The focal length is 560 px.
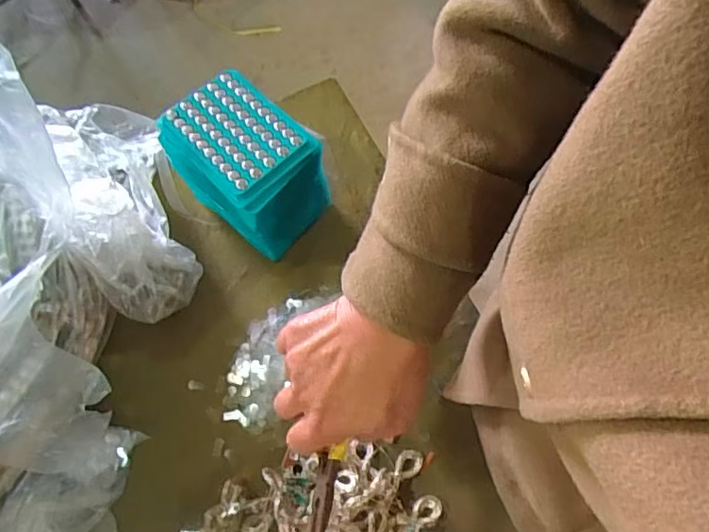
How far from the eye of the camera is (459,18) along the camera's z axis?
287 millimetres

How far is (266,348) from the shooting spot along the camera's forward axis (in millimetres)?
564

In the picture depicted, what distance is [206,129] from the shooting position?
0.507 metres

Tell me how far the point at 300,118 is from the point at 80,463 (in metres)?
0.429

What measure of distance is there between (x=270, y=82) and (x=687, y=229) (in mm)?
1541

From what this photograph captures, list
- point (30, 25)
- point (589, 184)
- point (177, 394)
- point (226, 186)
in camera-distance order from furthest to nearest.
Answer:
1. point (30, 25)
2. point (177, 394)
3. point (226, 186)
4. point (589, 184)

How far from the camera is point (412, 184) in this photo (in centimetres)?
29.6

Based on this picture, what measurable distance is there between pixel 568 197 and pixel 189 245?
468 millimetres

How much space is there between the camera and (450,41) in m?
0.293

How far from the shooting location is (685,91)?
167 mm

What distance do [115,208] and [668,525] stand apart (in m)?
0.513

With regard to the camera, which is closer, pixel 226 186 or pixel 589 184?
pixel 589 184

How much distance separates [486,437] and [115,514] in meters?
0.345

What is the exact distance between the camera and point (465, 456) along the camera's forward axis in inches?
20.45

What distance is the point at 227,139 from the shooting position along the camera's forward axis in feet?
1.652

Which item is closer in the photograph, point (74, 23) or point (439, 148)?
point (439, 148)

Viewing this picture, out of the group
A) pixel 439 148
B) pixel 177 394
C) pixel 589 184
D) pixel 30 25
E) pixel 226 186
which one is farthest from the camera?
pixel 30 25

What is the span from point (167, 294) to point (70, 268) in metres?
0.092

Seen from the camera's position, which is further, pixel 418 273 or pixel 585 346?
pixel 418 273

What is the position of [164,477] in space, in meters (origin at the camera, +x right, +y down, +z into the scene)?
(-0.178, 0.199, 0.528)

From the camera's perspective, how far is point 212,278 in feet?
1.968

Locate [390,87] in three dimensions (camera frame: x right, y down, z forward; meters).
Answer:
(0.099, -0.489, 1.540)

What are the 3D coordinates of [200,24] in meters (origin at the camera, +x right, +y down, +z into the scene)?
(-0.455, -0.715, 1.662)
